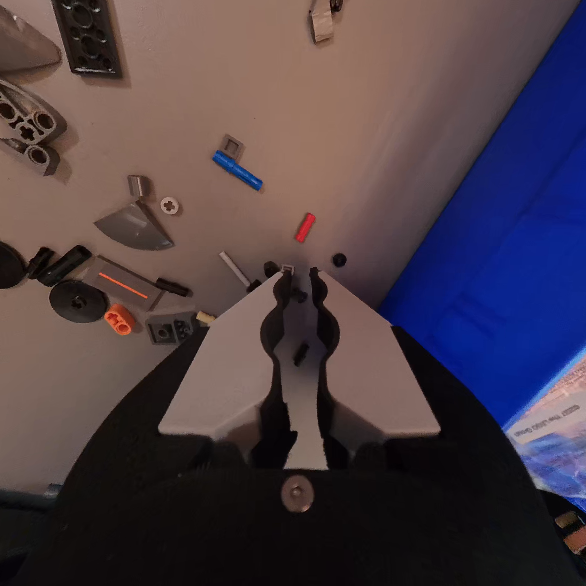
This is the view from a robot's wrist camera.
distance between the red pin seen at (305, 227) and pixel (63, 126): 10.6 cm.
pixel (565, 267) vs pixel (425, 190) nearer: Pixel (565, 267).
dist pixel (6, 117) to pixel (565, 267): 20.3 cm.
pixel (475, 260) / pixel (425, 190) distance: 5.3 cm.
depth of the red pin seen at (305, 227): 14.7 cm.
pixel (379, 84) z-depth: 12.9 cm.
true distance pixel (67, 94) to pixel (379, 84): 12.8 cm.
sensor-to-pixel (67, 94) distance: 11.2 cm.
